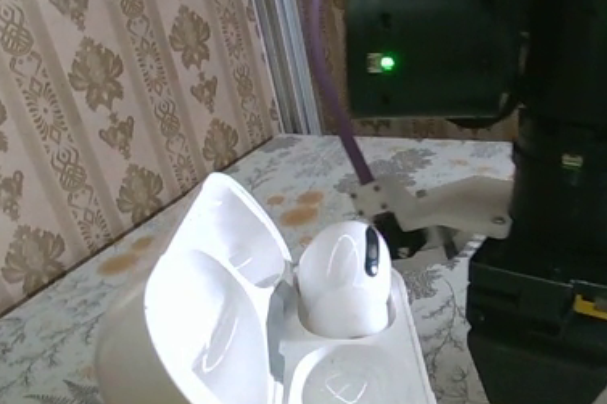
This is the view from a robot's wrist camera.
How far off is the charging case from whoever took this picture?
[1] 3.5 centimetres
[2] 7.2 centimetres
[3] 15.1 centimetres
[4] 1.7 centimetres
2
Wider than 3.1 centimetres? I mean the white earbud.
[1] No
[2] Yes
1
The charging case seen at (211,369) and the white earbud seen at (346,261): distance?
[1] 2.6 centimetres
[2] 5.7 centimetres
1
